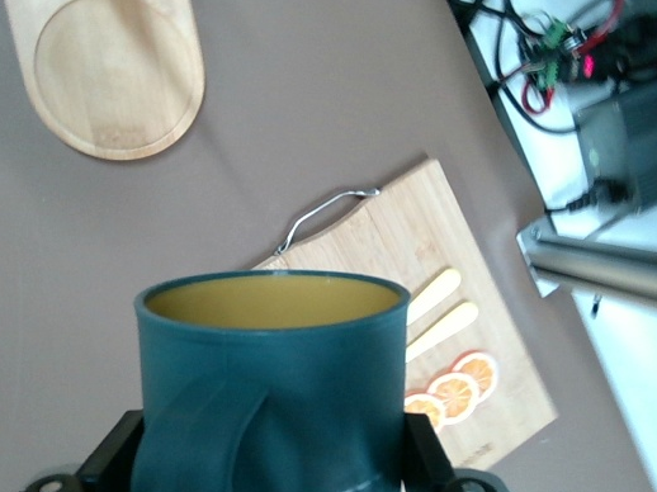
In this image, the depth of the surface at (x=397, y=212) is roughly 466 mm.
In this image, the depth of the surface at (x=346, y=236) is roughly 455 mm.
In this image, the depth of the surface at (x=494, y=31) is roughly 498 mm.
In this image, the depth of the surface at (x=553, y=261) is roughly 490 mm.
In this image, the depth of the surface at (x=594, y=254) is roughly 449 mm.
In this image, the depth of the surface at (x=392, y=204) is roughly 464 mm.
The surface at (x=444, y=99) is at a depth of 483 mm.
